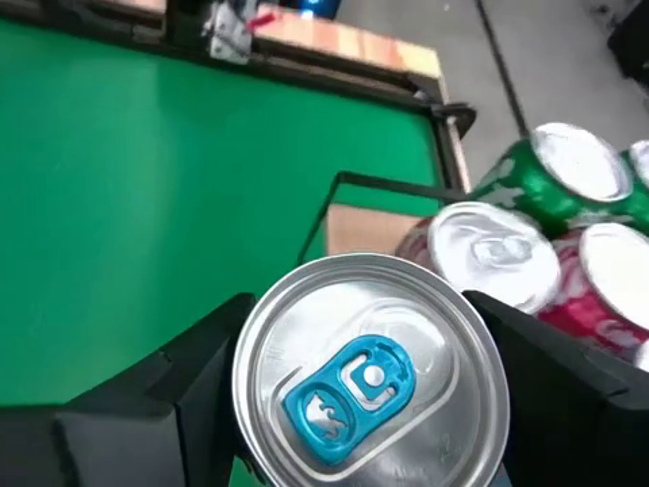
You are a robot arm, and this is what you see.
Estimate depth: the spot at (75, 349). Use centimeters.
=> 36.0 cm.
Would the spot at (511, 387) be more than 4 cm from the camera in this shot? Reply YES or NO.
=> YES.
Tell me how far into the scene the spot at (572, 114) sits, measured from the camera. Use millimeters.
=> 2403 mm.
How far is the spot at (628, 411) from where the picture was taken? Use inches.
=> 2.2 in.
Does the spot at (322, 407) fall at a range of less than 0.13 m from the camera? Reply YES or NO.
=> YES.
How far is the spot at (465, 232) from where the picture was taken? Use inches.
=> 7.0 in.
